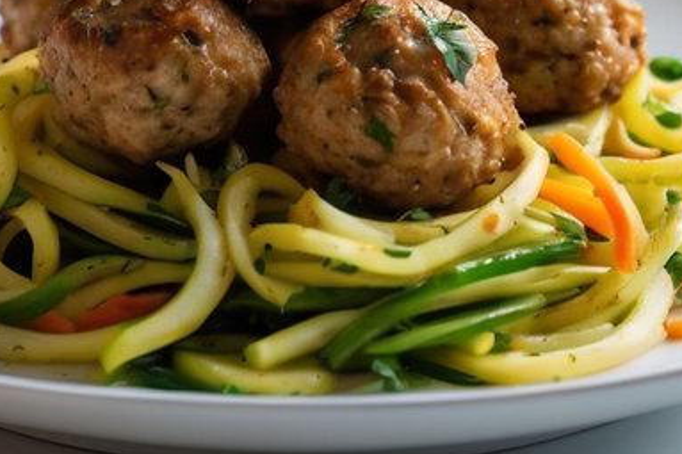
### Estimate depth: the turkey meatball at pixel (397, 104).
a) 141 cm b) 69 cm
b)

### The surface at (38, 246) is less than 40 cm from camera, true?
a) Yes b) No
b)

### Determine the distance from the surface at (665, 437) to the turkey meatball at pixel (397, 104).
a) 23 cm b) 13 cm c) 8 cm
c)

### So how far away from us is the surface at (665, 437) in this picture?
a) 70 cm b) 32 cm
a)

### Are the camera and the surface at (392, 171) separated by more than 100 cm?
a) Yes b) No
b)

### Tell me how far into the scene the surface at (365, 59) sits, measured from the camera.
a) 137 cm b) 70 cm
b)

